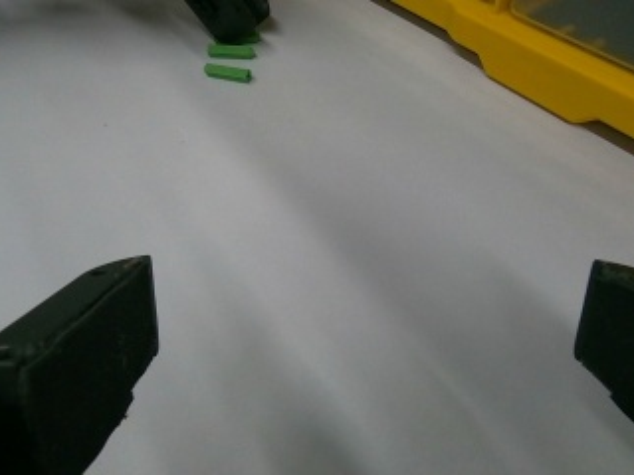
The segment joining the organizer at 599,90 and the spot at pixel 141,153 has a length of 0.198 m.
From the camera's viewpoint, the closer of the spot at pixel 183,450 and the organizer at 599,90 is the spot at pixel 183,450.
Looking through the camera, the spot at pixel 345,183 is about 0.178 m away.
